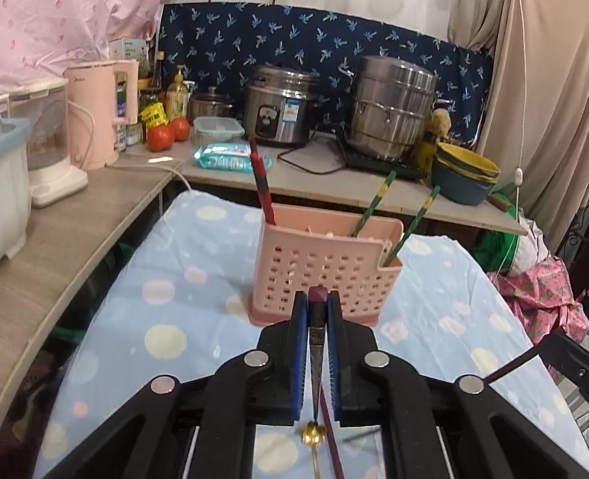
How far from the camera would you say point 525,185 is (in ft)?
3.764

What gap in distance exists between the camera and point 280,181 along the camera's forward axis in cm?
75.1

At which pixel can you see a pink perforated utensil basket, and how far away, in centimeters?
[326,268], 35.0 centimeters

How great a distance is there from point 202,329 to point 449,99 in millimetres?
1256

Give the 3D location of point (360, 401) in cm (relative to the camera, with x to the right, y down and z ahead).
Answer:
(1.5, 3.9, 6.4)

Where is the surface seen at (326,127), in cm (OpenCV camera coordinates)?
(13.3, -48.3, 125.0)

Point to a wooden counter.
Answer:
[43,255]

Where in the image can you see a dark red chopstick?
(317,335)

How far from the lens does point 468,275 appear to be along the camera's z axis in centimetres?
57.6

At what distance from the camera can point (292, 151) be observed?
3.218 feet

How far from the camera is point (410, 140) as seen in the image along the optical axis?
865mm

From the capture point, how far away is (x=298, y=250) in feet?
1.089

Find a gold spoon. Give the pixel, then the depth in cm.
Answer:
(319,474), 23.4 cm

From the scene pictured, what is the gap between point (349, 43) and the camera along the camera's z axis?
1012 millimetres

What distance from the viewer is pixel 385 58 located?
30.28 inches

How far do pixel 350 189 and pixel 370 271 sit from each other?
465 mm

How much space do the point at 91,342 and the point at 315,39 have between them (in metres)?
1.195

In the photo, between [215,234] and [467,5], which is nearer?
[215,234]

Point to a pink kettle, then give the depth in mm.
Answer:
(100,111), 534 mm

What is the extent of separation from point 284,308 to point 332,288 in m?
0.067

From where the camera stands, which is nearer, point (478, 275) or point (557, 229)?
point (478, 275)

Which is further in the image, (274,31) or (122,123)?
(274,31)
